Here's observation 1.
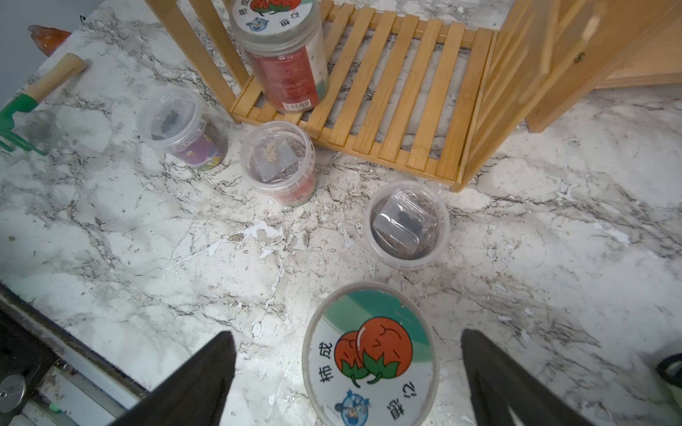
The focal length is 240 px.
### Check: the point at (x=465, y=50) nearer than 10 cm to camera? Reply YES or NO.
NO.

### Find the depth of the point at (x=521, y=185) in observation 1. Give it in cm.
About 26.0 cm.

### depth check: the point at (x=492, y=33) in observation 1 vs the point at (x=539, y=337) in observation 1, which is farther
The point at (x=492, y=33) in observation 1.

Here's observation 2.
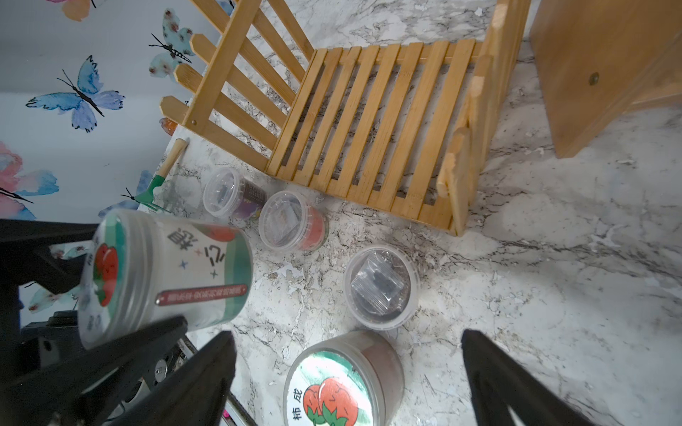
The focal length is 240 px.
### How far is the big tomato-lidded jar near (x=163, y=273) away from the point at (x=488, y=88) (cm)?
About 21.0 cm.

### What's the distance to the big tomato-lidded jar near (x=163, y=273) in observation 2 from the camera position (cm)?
About 14.1 cm.

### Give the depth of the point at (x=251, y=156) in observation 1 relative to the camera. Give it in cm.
About 22.6 cm.

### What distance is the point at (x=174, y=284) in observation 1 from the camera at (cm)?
About 25.6 cm.

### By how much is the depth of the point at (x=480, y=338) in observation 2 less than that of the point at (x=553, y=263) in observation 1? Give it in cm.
14.3 cm.

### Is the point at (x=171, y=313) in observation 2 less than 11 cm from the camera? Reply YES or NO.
NO.

